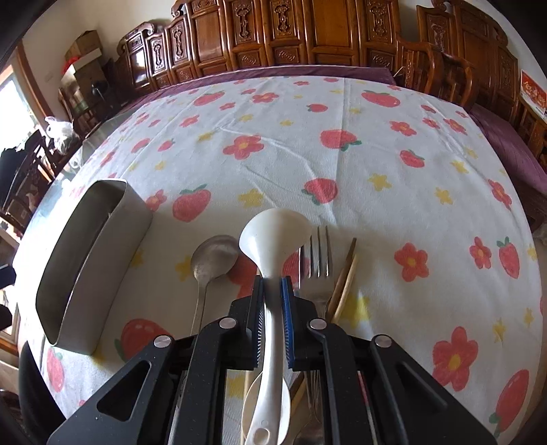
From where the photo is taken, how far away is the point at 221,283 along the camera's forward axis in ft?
0.55

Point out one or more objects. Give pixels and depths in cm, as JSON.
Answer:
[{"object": "white ladle-shaped spoon", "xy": [274, 233], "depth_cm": 14.1}, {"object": "metal spoon", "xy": [214, 257], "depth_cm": 18.3}, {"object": "metal fork", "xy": [318, 257], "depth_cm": 16.6}]

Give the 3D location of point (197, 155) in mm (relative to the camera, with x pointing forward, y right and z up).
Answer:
(277, -108, 109)

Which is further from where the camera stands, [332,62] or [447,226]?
[332,62]

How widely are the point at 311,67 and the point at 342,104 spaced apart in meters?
0.72

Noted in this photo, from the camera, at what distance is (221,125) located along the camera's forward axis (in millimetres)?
315

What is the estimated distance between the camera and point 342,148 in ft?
0.77

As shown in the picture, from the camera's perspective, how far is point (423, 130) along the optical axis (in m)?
0.24

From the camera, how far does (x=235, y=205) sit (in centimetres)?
21.1

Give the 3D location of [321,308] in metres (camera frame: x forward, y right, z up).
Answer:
(0.142, 0.036, -0.056)

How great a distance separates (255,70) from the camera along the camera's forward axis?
0.85 metres

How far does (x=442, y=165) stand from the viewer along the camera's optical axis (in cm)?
19.8

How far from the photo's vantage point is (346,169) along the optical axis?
0.21 m

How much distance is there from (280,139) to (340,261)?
0.18m

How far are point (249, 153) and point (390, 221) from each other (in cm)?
18.4

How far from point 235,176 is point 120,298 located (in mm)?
190

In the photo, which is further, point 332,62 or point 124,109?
point 124,109

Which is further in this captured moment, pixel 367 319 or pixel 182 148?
pixel 182 148
